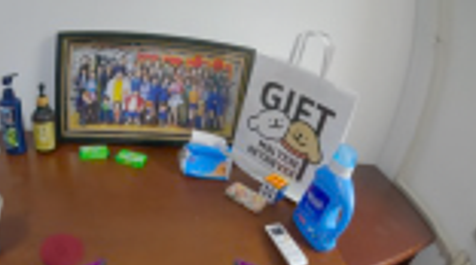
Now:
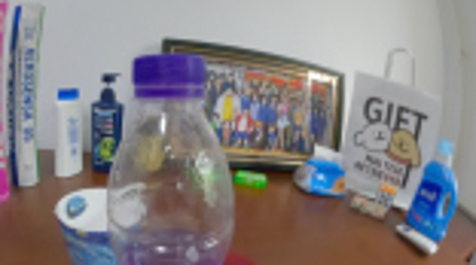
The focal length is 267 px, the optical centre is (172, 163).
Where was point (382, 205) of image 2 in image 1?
[265, 197]
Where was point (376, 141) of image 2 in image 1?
[272, 129]
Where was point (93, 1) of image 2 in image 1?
[2, 1]
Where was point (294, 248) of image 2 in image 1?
[127, 236]
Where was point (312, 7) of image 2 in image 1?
out of view
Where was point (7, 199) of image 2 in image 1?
out of view
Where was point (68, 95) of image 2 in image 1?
out of view
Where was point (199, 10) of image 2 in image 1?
out of view
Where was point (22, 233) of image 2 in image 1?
out of view
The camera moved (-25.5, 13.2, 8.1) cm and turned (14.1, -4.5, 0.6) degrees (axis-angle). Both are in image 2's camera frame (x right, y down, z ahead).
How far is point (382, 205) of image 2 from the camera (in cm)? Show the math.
In image 1: (265, 197)
Lens distortion: too large to triangulate
Depth by eye ≈ 52.1 cm
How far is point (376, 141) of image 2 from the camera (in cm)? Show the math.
In image 1: (272, 129)
Lens distortion: too large to triangulate
Depth by eye ≈ 58.7 cm
